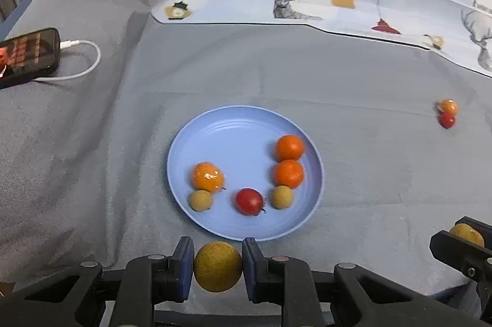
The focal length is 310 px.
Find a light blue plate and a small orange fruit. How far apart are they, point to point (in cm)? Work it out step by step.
Light blue plate: at (223, 129), depth: about 41.4 cm
Small orange fruit: at (449, 107), depth: about 45.5 cm
Gap across the image: about 43.7 cm
Depth gap = 45.5 - 41.4 = 4.1 cm
Distance = sqrt(gap across the image^2 + depth gap^2) = sqrt(43.7^2 + 4.1^2) = 43.9 cm
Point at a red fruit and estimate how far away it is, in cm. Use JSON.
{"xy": [249, 201], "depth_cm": 34.6}
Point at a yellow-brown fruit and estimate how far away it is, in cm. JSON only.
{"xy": [218, 266], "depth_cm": 12.6}
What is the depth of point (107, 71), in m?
0.362
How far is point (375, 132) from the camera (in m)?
0.438
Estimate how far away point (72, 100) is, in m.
0.295
